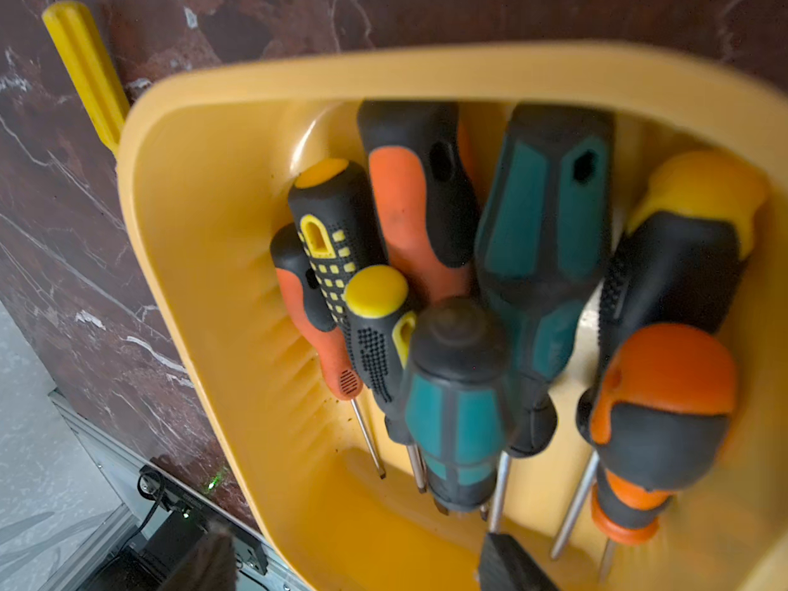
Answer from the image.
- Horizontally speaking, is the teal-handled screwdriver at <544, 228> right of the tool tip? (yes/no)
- yes
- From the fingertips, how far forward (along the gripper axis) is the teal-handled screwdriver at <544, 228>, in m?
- Around 0.032 m to go.
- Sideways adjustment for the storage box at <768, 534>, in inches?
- 2.8 in to the right or so.
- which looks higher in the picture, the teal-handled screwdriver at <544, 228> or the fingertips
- In the picture, the teal-handled screwdriver at <544, 228> appears higher than the fingertips.
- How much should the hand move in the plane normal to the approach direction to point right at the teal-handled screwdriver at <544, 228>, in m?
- Move the gripper 0.042 m to the right and 0.059 m up.
